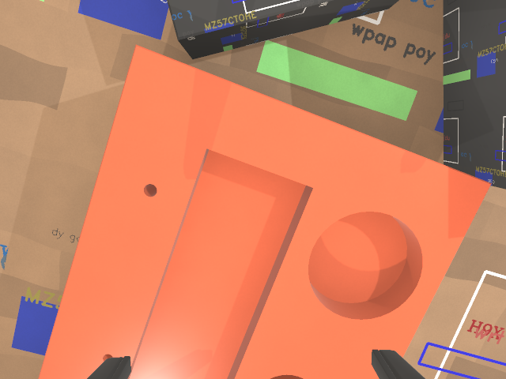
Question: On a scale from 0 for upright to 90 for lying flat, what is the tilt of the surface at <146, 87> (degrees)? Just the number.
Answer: 90

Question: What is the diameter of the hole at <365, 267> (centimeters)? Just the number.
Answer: 5

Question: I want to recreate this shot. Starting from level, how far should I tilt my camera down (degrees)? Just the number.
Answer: 79

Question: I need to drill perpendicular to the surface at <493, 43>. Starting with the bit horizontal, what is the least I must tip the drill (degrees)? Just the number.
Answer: 0

